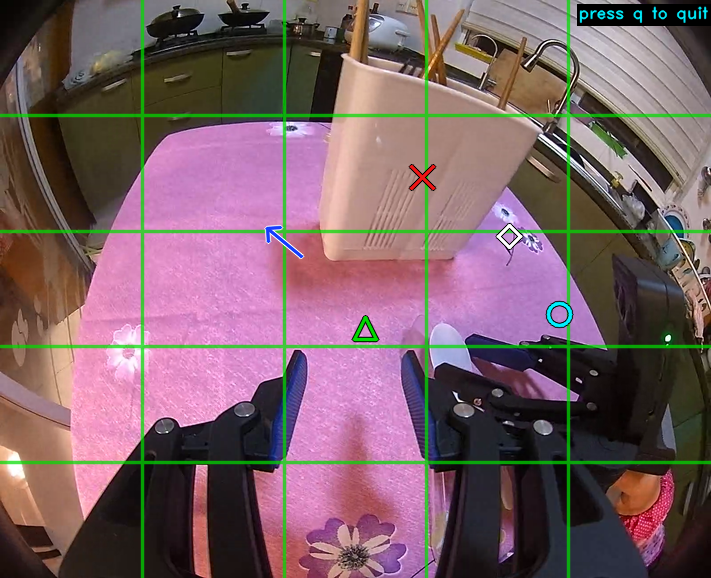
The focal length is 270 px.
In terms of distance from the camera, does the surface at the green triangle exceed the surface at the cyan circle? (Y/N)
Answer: N.
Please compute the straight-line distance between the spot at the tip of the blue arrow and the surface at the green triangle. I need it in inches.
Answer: 5.0 inches.
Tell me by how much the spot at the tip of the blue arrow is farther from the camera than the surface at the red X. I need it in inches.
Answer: 2.8 inches.
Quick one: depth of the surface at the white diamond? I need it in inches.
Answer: 12.7 inches.
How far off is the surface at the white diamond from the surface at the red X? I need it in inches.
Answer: 9.0 inches.
